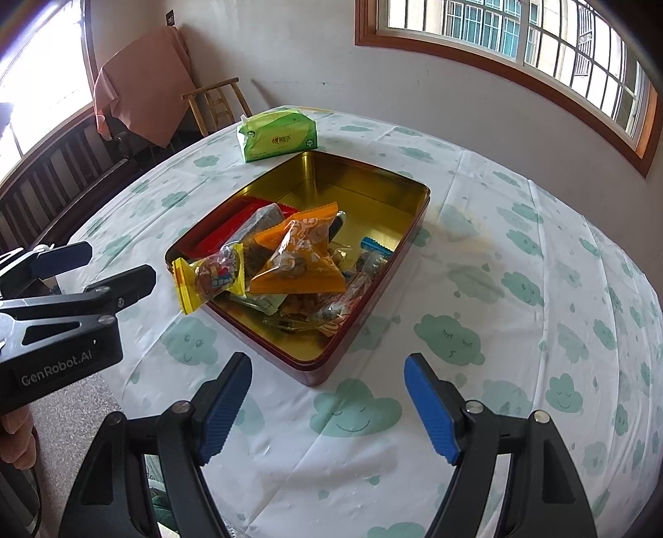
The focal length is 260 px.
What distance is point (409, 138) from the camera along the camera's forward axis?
0.462m

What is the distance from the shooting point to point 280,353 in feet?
0.492

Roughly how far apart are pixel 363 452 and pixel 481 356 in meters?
0.131

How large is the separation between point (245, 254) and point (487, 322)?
0.748 feet

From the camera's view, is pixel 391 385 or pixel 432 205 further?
pixel 432 205

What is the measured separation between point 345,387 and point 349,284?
78 millimetres

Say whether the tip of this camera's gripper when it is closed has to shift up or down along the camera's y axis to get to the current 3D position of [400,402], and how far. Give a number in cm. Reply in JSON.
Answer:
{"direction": "down", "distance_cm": 5.2}

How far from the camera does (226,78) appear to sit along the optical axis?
4.301 ft

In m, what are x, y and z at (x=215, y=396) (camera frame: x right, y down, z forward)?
(-0.038, 0.038, 0.076)

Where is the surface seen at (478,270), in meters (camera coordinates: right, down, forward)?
(0.169, -0.017, 0.247)

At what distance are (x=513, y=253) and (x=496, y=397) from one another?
19.3cm

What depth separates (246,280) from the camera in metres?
0.186

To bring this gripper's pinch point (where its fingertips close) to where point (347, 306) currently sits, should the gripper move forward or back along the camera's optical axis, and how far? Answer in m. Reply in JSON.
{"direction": "forward", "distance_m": 0.045}

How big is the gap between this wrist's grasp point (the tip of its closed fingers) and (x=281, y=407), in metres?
0.078

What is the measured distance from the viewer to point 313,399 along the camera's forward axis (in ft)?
0.578

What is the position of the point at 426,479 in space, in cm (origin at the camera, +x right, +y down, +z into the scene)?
(7.2, 14.1, 13.5)

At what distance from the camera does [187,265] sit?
0.155 meters

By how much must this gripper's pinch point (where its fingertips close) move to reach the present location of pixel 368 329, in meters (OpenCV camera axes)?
(0.034, 0.000, 0.081)

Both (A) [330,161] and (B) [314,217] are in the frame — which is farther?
(A) [330,161]

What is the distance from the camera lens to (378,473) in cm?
14.1

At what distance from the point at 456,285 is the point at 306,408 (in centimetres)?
18.4

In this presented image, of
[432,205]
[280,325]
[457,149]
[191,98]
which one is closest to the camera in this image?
[280,325]

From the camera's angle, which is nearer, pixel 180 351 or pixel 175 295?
pixel 180 351

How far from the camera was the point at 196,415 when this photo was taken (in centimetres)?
6.6

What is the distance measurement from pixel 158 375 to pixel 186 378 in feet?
0.102

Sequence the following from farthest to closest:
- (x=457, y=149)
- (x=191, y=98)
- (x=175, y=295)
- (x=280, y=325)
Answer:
(x=191, y=98)
(x=457, y=149)
(x=175, y=295)
(x=280, y=325)

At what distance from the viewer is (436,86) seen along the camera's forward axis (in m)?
0.790
